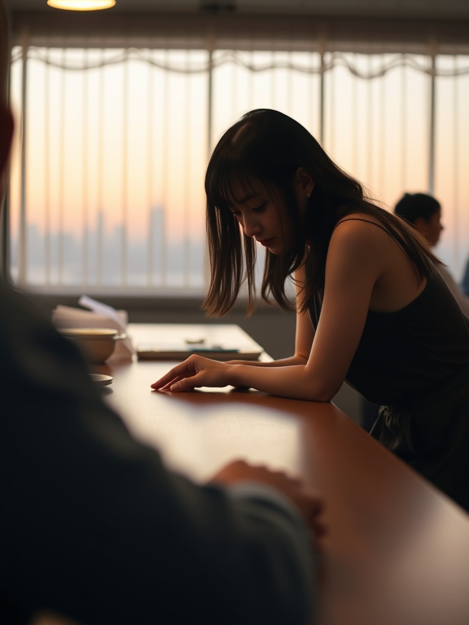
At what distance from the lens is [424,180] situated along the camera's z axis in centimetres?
475

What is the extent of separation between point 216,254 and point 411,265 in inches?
19.8

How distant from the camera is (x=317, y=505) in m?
0.59

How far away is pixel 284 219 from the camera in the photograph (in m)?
1.56

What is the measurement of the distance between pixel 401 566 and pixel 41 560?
12.7 inches

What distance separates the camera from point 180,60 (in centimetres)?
459

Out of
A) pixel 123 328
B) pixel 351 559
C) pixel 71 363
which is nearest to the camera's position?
pixel 71 363

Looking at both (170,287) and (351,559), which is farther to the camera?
(170,287)

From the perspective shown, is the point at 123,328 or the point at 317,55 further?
the point at 317,55

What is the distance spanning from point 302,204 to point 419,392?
48 centimetres

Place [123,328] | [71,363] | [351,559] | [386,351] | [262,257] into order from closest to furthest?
[71,363]
[351,559]
[386,351]
[123,328]
[262,257]

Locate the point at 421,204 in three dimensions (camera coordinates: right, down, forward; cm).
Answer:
(85, -49, 320)

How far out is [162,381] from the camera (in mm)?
1446

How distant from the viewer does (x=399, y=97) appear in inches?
185

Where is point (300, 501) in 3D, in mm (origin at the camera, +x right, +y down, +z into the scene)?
(54, 157, 582)

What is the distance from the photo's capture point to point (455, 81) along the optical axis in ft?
15.5

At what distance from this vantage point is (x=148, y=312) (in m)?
4.66

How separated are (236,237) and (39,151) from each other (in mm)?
3235

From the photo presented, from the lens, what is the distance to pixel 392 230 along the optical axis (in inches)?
58.0

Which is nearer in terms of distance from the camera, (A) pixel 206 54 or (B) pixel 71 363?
(B) pixel 71 363

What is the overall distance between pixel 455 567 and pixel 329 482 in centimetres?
24

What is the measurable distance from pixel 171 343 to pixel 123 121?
2.67 metres

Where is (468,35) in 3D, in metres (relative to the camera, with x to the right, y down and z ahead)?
(1.57, -1.86, 4.70)
